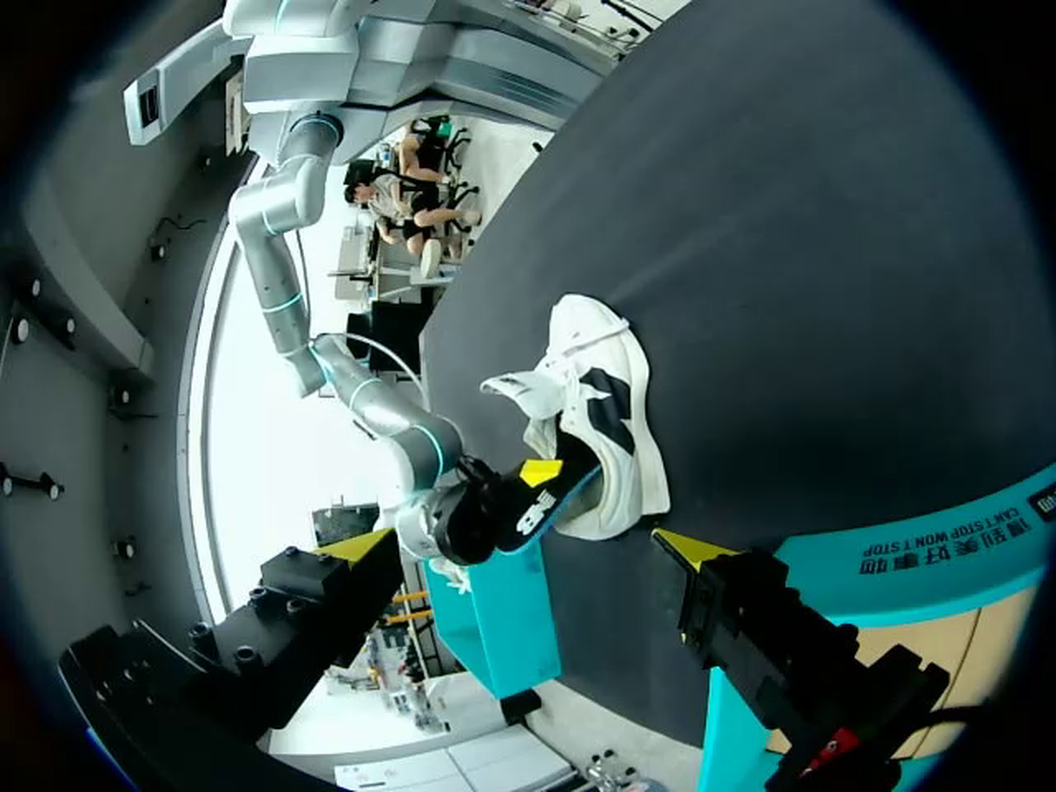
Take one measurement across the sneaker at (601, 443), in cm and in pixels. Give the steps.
True size ≈ 21.1 cm
Edge pixels: (549, 346), (641, 517)
Size in pixels = √((641 - 549)² + (517 - 346)²) = 194 px
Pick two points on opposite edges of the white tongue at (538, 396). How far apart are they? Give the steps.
True size ≈ 6.5 cm
Edge pixels: (502, 376), (560, 408)
Size in pixels = √((560 - 502)² + (408 - 376)²) = 66 px
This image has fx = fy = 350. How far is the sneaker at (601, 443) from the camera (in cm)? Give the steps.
Distance = focal length · true size / size in pixels = 350 · 21.1 / 194 = 38.1 cm
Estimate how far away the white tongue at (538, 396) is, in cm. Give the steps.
Distance = focal length · true size / size in pixels = 350 · 6.5 / 66 = 34.5 cm
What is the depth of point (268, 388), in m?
2.66
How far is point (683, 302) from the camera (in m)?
0.32
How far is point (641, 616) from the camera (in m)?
0.37
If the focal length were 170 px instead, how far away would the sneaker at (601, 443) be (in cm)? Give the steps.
Distance = focal length · true size / size in pixels = 170 · 21.1 / 194 = 18.5 cm
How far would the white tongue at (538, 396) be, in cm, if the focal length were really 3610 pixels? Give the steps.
Distance = focal length · true size / size in pixels = 3610 · 6.5 / 66 = 355.5 cm
